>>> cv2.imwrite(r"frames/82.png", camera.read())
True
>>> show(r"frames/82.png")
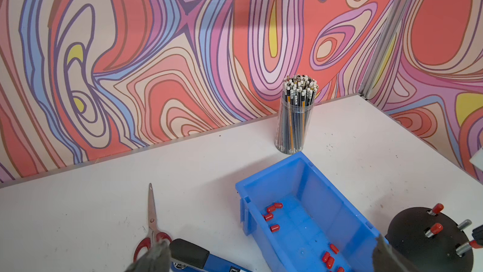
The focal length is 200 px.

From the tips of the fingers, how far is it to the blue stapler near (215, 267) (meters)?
0.280
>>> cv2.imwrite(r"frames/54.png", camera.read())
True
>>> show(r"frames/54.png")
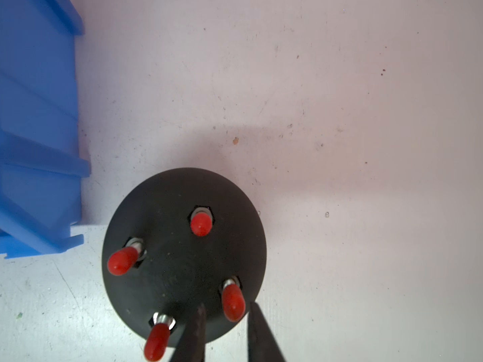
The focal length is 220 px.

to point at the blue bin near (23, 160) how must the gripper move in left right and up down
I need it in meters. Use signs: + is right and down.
-0.131, -0.038
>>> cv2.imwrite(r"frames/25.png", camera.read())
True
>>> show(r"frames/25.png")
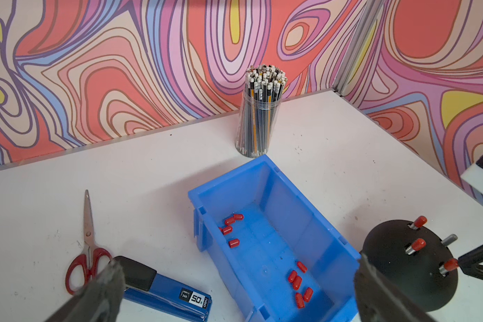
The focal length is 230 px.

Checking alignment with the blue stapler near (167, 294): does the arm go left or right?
left
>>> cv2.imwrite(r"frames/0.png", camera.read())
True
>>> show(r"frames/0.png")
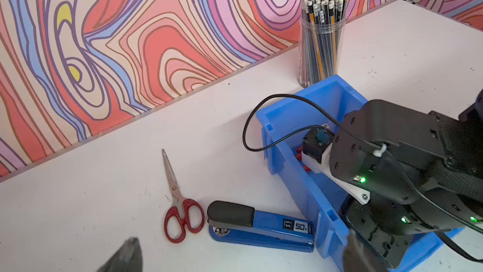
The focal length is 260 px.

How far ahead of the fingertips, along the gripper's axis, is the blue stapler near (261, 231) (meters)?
0.175
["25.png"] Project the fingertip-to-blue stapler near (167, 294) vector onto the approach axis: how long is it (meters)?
0.131
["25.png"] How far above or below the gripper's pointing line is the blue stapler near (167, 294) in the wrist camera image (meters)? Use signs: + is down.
+0.221
